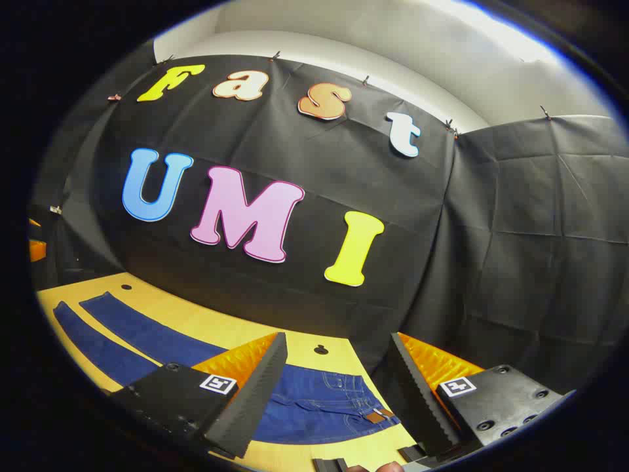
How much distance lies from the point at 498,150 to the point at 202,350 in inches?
56.46

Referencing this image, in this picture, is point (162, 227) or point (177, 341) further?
point (162, 227)

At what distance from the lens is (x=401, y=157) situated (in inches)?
32.75

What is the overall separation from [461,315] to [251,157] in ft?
3.54

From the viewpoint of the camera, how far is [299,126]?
2.542 ft

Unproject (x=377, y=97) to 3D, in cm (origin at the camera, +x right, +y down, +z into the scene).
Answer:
(30.7, -83.9, 84.1)

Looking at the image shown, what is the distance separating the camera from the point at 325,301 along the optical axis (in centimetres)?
77.9

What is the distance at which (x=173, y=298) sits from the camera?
2.215 feet

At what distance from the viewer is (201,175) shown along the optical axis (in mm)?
709

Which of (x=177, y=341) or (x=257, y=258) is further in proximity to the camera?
(x=257, y=258)

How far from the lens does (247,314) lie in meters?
0.75

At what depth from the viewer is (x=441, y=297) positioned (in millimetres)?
719

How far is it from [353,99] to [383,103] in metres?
0.17

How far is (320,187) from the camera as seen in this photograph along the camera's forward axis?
77.1 cm

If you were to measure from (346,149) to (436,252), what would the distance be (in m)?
0.64

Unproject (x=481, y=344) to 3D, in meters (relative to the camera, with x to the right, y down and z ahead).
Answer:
(0.578, 0.440, 0.466)

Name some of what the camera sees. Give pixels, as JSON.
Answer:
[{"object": "jeans", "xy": [316, 406]}]
